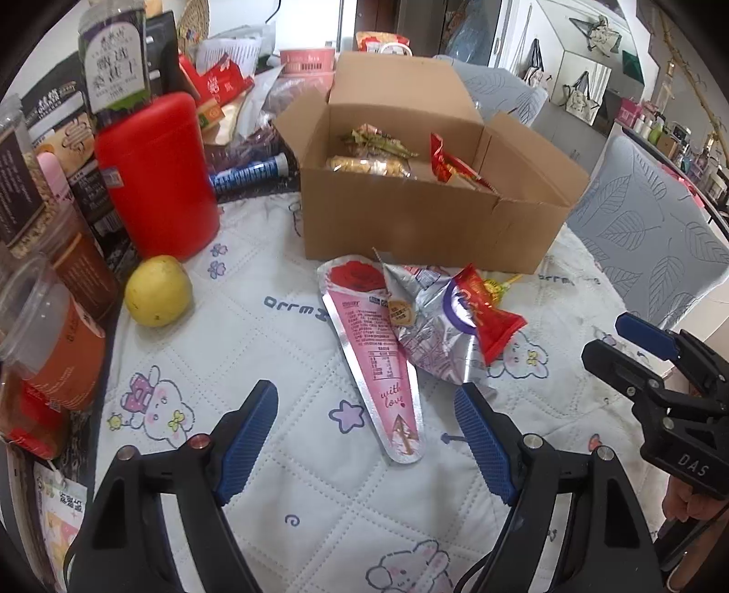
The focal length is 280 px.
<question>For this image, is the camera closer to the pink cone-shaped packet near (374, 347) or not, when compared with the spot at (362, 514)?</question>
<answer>no</answer>
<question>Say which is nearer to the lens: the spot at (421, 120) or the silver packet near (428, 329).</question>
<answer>the silver packet near (428, 329)</answer>
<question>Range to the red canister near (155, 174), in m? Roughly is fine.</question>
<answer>0.15 m</answer>
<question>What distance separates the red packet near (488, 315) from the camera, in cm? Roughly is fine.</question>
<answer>18 cm</answer>
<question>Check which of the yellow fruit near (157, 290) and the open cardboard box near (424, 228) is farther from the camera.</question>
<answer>the open cardboard box</answer>
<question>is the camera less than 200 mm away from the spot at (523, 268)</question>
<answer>no</answer>
